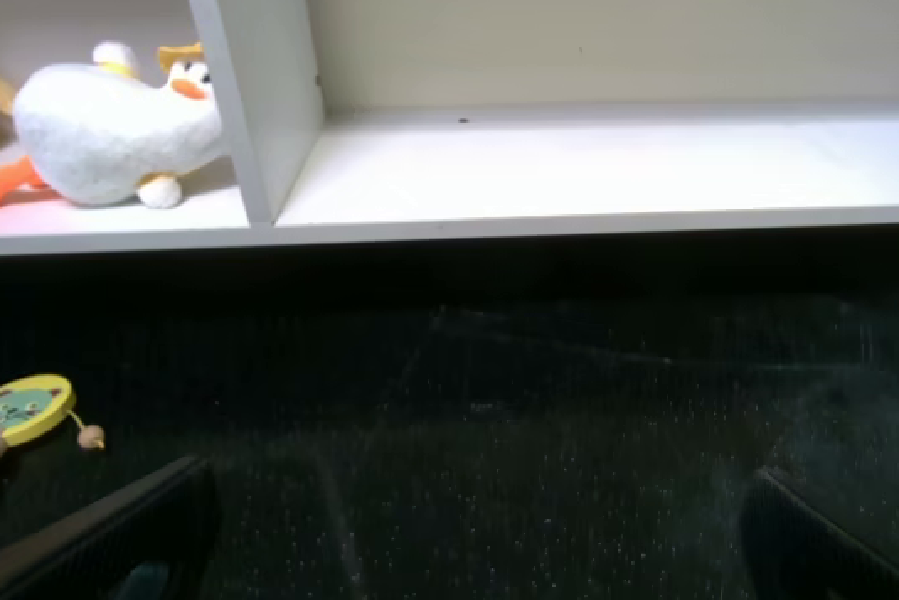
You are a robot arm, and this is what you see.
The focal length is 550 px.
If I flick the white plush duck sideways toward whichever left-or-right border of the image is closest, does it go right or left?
Left.
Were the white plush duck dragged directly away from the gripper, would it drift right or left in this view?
Left.
